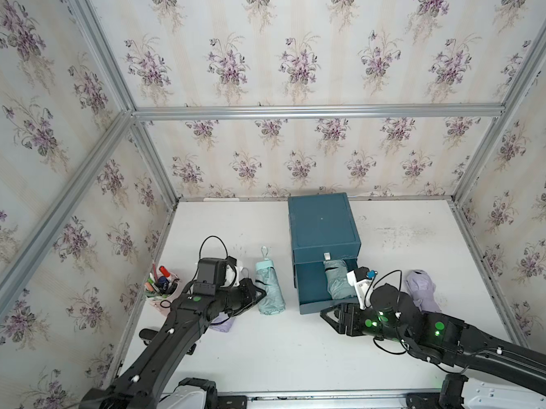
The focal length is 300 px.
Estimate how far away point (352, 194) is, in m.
1.264
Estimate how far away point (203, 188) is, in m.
1.227
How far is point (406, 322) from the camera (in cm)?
54.1
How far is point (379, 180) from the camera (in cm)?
122.2
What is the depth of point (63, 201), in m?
0.681
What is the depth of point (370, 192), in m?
1.269
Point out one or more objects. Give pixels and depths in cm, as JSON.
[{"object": "cup of coloured pens", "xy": [159, 279], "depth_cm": 87.7}]
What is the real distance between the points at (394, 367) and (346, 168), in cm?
71.7
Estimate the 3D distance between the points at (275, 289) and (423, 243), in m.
0.589
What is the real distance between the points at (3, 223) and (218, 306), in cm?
43.6
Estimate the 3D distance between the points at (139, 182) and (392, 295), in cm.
93.4
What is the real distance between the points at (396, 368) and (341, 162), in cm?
72.5
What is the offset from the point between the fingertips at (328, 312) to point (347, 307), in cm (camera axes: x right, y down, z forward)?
3.6, -3.3, -7.7
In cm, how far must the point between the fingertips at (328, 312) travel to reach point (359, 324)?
10.8
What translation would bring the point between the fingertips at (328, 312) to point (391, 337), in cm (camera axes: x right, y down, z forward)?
11.4, 1.1, -13.3
